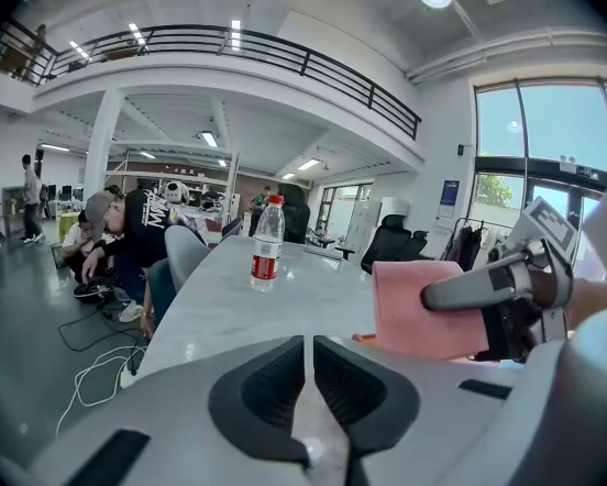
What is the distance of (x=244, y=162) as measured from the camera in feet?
16.661

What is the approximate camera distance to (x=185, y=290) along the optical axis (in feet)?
0.985

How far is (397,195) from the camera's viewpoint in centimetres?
330.2

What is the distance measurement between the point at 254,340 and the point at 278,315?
0.086 meters

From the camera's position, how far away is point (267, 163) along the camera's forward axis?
513.9 centimetres

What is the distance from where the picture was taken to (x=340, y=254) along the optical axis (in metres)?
0.979

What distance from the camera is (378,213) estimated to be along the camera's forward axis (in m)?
3.381

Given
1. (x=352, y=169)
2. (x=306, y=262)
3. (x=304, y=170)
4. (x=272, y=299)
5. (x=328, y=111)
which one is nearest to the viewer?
(x=272, y=299)

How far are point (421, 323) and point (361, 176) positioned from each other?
480.2 cm

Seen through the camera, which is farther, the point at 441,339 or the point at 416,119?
the point at 416,119

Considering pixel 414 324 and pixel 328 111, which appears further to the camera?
pixel 328 111

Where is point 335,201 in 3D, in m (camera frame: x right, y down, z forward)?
(1.043, -1.345, 5.267)

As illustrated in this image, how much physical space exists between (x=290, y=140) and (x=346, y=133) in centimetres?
157.2

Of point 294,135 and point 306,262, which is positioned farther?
point 294,135

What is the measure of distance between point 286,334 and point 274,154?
16.324 feet

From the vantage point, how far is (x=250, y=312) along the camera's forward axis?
29.2 cm

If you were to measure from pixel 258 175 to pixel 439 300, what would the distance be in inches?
235.06

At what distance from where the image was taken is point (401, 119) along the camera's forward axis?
2.649 meters

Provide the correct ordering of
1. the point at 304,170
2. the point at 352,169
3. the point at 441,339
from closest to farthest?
the point at 441,339
the point at 352,169
the point at 304,170

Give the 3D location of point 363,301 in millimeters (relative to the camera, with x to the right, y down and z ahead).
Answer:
(170, 165, 434)

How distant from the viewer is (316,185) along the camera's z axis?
18.358 feet

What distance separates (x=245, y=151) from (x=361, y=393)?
210.26 inches

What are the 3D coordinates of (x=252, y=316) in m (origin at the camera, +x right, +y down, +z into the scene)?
(-0.096, 0.135, 0.284)
